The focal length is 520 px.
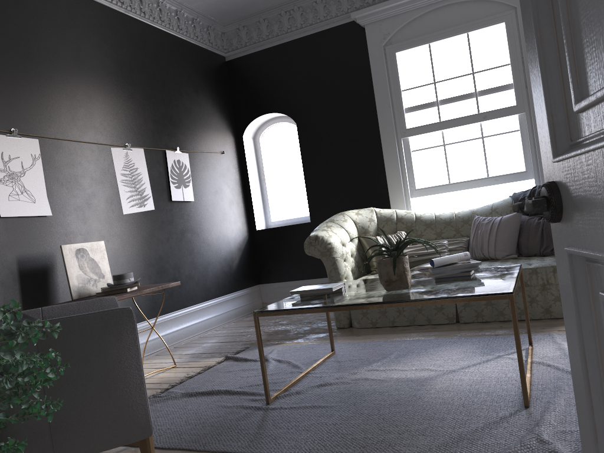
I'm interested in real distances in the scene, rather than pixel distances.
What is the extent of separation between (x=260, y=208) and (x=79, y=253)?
11.4 feet

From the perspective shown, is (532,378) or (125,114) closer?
(532,378)

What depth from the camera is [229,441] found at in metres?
2.62

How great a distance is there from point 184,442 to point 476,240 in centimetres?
351

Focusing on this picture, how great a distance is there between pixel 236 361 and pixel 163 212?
212 cm

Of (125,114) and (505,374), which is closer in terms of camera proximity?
(505,374)

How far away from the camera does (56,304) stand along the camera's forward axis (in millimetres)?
3990

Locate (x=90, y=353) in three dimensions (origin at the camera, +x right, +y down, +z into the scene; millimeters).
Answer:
(-823, 452, 2036)

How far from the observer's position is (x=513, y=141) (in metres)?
5.78

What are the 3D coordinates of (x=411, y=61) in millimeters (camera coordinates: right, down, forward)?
(1281, -2060, 6123)

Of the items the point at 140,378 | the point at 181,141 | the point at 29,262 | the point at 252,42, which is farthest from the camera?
the point at 252,42

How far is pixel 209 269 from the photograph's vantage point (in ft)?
20.6

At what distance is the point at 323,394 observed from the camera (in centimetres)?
314

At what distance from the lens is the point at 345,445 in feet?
7.78

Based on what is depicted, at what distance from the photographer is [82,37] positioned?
494 cm

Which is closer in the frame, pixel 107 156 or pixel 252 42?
pixel 107 156

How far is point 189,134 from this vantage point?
247 inches

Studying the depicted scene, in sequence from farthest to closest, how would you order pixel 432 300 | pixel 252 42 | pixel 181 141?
pixel 252 42 > pixel 181 141 > pixel 432 300

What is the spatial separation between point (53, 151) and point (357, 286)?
2876 mm

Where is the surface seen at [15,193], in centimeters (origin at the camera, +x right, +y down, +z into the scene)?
(-225, -34, 410)

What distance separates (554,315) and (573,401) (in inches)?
73.2

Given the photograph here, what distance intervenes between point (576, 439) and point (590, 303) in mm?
1495

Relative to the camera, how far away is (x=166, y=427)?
296 centimetres
